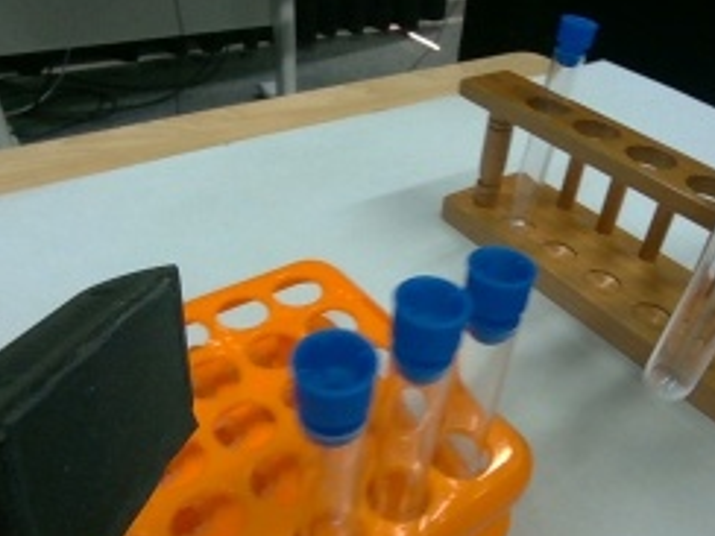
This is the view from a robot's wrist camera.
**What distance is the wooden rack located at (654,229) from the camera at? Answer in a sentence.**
It's about 31 centimetres away.

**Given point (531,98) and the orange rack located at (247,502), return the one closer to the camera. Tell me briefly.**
Looks like the orange rack located at (247,502).

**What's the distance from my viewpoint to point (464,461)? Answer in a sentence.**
It's roughly 17 centimetres from the lens.

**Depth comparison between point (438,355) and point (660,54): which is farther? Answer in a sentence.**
Point (660,54) is farther.

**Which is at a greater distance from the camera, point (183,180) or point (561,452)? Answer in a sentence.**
It would be point (183,180).

